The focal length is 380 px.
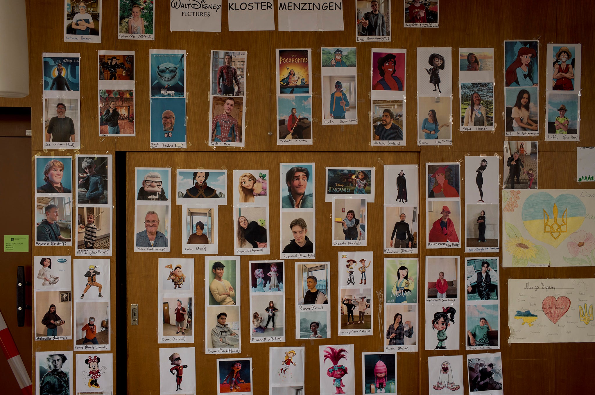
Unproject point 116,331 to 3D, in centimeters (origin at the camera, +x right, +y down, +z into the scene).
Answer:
(-112, 83, 236)

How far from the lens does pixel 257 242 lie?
7.94 ft

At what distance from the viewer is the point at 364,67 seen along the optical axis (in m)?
2.43

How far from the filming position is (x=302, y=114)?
241 centimetres

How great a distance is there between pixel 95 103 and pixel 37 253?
3.27 ft

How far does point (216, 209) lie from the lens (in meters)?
2.41

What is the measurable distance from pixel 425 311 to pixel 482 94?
4.74ft

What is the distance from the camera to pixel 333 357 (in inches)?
95.9

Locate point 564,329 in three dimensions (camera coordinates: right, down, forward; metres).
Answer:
(1.74, 0.86, 2.49)

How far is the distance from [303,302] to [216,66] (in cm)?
159

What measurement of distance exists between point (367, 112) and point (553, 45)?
1.30 metres

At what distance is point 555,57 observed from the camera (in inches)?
97.6

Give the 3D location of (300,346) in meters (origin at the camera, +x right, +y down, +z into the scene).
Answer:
(0.02, 0.95, 2.44)

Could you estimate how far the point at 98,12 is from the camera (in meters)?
2.36

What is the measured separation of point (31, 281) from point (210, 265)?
1.20 metres

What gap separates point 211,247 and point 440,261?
1.47 meters

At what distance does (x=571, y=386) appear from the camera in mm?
2488

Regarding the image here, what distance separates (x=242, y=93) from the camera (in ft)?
7.86
